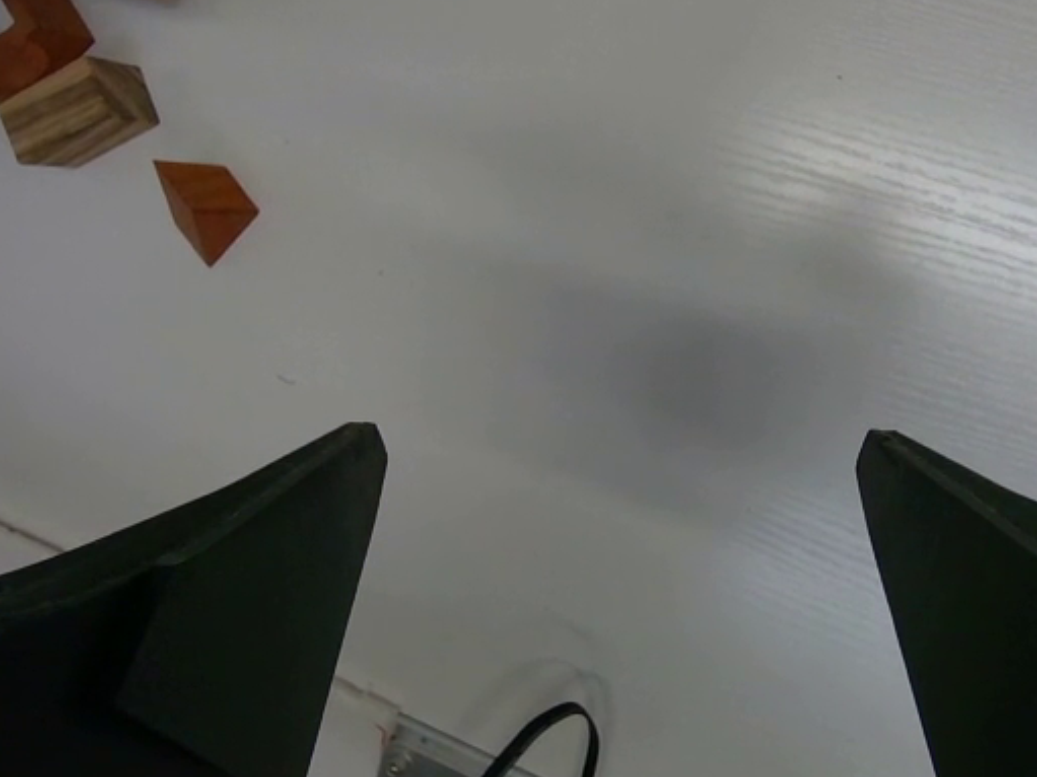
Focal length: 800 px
How broad is the reddish-brown block at (212, 207)? No need to be exact. 3cm
Let me know the depth of the reddish-brown block at (212, 207). No need to be exact. 35cm
